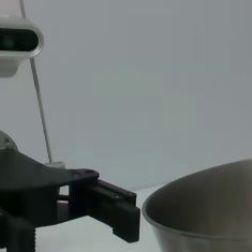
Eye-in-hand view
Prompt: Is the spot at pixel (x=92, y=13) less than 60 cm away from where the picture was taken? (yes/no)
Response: no

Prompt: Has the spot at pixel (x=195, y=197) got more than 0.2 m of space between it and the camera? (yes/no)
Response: yes

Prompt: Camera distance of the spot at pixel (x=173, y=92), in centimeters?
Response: The distance from the camera to the spot at pixel (x=173, y=92) is 90.9 cm.

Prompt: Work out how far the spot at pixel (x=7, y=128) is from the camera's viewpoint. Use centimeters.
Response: Measured from the camera, the spot at pixel (x=7, y=128) is 83.9 cm away.

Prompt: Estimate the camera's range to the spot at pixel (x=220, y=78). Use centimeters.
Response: In camera coordinates, the spot at pixel (x=220, y=78) has a depth of 93.1 cm.

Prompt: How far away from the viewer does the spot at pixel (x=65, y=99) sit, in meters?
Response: Seen from the camera, the spot at pixel (x=65, y=99) lies at a depth of 0.861 m.

